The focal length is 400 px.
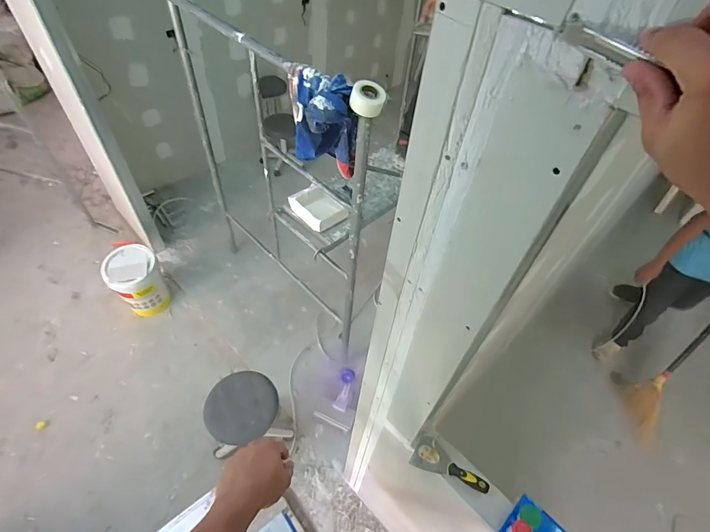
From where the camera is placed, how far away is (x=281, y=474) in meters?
0.573

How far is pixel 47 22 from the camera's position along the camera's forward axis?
1.829 m

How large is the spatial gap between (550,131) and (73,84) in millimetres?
2594

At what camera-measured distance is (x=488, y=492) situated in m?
1.026

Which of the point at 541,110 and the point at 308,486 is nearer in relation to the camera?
the point at 541,110

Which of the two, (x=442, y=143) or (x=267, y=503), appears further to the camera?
(x=267, y=503)

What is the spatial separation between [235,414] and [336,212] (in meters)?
1.077

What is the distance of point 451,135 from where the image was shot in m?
0.464

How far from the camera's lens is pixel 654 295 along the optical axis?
2.365 metres

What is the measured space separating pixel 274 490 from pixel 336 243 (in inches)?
59.59

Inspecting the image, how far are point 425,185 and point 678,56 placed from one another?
1.036 feet

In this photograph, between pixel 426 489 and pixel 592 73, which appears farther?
pixel 426 489

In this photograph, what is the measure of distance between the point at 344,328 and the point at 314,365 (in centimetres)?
39.8

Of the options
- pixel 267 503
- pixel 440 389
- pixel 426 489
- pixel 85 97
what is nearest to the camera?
pixel 267 503

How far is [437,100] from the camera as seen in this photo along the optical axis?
44.8 centimetres

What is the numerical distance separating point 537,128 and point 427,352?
496mm

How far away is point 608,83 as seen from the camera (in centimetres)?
33.3

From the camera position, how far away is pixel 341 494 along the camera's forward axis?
204.9 centimetres

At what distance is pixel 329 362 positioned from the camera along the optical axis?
238.7 centimetres

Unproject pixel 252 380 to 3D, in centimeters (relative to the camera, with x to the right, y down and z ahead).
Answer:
(-49.9, 55.7, 193.4)

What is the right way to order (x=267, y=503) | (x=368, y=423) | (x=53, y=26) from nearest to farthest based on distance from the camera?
(x=267, y=503), (x=368, y=423), (x=53, y=26)

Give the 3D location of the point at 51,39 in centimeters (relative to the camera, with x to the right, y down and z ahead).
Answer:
(-142.6, -106.6, 185.8)

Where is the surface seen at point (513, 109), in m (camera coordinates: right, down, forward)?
(0.158, -0.156, 0.394)
